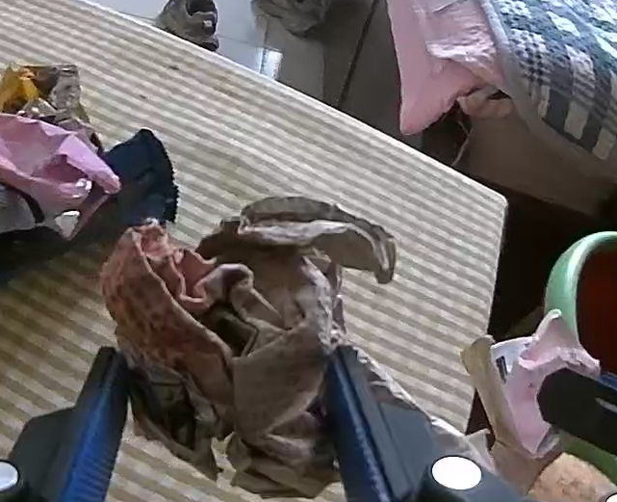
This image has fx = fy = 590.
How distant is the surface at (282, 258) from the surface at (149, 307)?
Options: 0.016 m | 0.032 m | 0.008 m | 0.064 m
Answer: 0.032 m
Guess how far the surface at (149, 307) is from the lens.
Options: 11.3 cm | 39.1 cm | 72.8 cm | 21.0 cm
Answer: 11.3 cm
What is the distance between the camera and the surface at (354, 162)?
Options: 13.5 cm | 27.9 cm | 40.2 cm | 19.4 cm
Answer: 40.2 cm
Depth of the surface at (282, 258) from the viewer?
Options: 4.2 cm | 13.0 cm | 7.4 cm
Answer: 13.0 cm
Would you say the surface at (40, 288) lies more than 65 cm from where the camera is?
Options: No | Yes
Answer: No
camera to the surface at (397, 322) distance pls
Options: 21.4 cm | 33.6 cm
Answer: 33.6 cm
